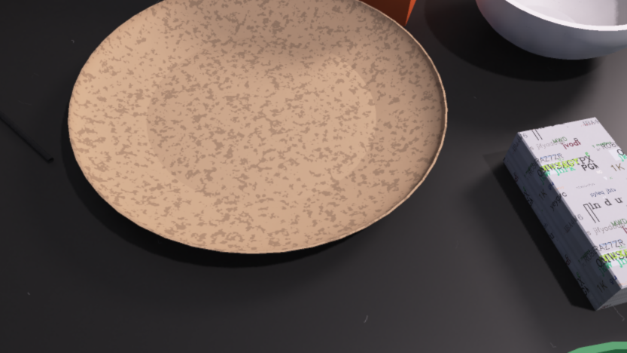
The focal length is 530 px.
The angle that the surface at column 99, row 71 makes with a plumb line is 57°.
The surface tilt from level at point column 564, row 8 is 31°.
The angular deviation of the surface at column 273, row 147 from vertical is 90°.
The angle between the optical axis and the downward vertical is 37°.
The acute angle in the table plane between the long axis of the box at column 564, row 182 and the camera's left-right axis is 74°.
